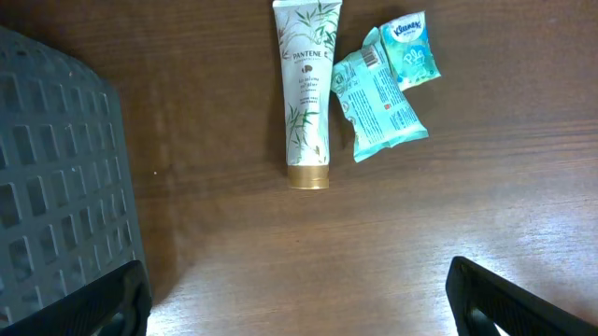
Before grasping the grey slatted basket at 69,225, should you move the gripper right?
no
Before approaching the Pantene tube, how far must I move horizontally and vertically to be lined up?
right: 1.0 centimetres, up: 7.5 centimetres
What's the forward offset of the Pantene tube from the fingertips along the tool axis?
around 29.5 centimetres
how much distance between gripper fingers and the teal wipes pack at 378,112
around 26.5 centimetres
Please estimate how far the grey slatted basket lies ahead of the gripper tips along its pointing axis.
around 12.6 centimetres
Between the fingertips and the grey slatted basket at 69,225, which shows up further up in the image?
the grey slatted basket at 69,225
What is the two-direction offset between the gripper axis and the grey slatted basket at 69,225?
left: 18.5 centimetres, down: 7.6 centimetres
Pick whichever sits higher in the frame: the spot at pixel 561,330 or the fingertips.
the fingertips
